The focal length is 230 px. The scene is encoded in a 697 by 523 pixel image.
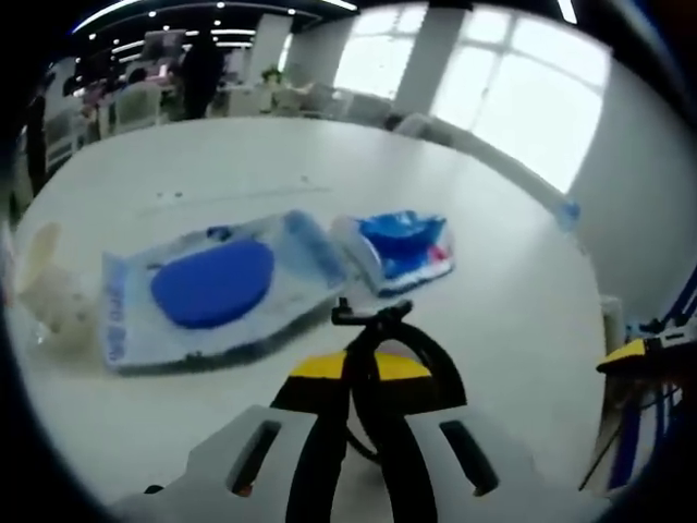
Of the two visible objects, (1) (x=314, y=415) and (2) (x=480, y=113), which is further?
(2) (x=480, y=113)

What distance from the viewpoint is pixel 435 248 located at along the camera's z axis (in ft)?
0.933

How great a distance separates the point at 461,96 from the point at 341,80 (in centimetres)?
249.3

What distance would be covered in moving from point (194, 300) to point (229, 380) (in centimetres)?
6.2

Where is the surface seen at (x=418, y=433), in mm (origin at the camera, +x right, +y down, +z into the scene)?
(17, 49, 49)

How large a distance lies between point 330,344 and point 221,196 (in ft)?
0.764

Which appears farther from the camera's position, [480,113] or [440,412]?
[480,113]

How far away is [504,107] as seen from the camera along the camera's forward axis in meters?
1.545

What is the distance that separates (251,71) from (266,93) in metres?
2.638

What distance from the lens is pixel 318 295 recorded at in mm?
164

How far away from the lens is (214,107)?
1.831 meters

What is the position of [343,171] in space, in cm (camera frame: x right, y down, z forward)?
(-2.6, -16.0, 41.9)

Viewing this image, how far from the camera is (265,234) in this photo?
0.198 m

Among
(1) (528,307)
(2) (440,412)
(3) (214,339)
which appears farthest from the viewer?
(1) (528,307)

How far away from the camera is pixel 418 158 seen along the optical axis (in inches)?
28.31

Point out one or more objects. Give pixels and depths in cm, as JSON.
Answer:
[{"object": "small pouch", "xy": [401, 248], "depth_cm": 24.0}, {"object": "large wipes pack", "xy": [207, 292], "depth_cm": 14.0}]

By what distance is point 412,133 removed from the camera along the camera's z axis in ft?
3.877

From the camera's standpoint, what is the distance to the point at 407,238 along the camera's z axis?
23.9 cm
